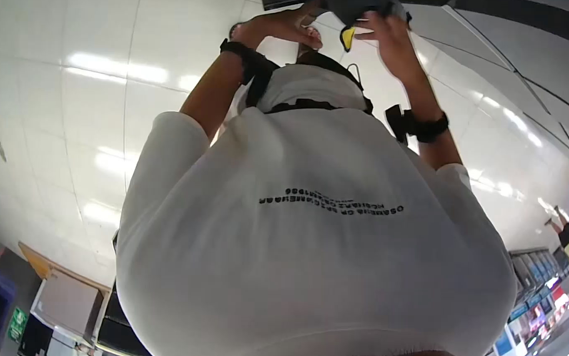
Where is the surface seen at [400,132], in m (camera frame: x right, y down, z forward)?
(0.196, -0.073, 0.394)

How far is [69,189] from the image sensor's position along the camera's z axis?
183.7 centimetres

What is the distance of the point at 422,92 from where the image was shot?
1.034 feet

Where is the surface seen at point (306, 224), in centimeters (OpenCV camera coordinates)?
(1.8, 3.8, 21.1)

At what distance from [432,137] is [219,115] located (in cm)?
34.5

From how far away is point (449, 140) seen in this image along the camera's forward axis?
0.35m

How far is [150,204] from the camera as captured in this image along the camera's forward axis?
0.751ft

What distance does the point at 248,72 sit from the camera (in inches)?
18.55

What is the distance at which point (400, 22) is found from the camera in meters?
0.28

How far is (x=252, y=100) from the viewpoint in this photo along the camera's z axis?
1.412 feet

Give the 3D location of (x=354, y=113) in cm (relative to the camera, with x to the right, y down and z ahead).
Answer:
(10.6, -9.6, 36.7)

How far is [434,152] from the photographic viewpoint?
0.36m

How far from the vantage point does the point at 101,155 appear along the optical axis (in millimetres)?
1561
